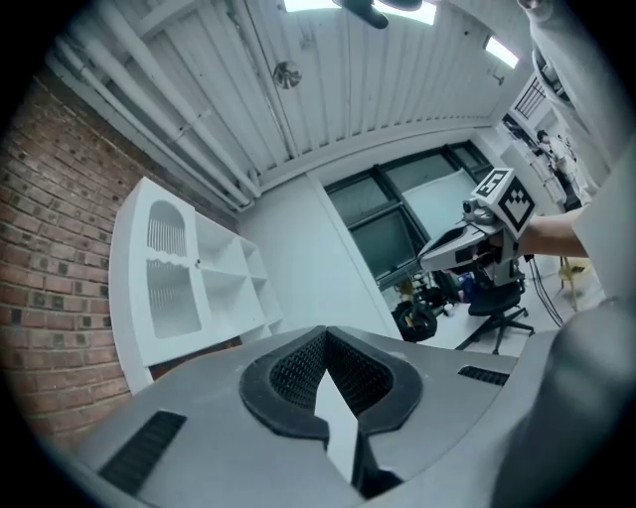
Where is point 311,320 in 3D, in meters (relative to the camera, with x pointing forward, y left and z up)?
(1.364, 0.106, -0.654)

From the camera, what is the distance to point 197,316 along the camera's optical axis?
1.405 feet

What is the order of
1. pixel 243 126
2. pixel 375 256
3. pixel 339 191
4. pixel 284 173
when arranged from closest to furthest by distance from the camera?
pixel 243 126 → pixel 284 173 → pixel 375 256 → pixel 339 191

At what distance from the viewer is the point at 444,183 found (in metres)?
1.944

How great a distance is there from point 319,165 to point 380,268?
60.13 inches

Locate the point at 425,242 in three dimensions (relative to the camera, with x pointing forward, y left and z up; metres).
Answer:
(1.702, -1.312, 0.131)

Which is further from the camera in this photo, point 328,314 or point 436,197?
point 436,197

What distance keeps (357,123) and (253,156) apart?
1350mm

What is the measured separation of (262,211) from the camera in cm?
170.9

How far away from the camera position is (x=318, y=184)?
1.735 meters

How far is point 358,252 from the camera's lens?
4.921ft

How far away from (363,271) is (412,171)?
2.001 metres

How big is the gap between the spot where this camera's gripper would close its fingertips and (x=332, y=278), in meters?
1.360

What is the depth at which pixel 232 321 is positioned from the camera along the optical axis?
843 mm

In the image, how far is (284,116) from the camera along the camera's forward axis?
1180mm

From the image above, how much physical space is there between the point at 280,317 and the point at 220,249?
0.686 meters

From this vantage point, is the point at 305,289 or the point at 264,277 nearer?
the point at 264,277

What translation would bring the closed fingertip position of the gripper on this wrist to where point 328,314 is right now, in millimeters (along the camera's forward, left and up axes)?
(1259, -47, -529)

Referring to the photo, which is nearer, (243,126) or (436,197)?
(243,126)

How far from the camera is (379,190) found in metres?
2.103

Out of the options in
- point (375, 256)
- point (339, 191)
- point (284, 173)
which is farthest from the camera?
point (339, 191)

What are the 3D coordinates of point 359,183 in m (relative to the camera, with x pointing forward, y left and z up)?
(2.146, -0.557, 1.068)

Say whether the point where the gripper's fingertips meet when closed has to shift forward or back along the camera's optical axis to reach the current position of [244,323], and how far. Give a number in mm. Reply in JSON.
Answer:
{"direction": "forward", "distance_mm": 726}

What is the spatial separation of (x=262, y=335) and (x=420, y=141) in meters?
3.150

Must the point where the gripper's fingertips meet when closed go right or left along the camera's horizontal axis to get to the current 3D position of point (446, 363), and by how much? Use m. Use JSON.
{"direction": "right", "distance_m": 0.048}

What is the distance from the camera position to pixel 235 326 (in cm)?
83.4

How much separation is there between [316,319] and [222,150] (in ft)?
5.490
